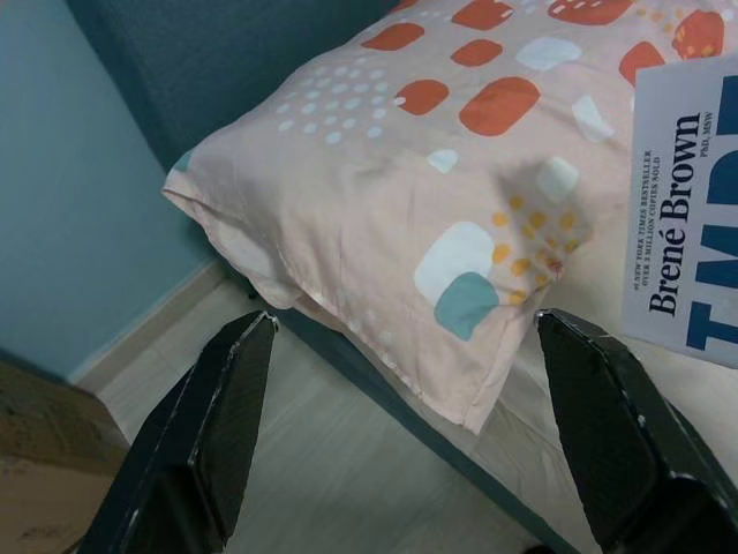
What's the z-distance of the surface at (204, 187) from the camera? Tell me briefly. The z-distance from the camera to the surface at (204, 187) is 47.7 cm.
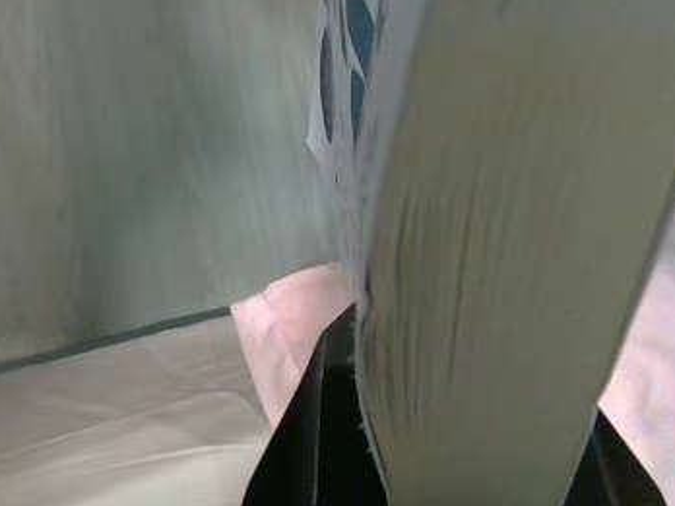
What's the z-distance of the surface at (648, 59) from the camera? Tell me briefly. The z-distance from the camera to the surface at (648, 59) is 5.1 cm.
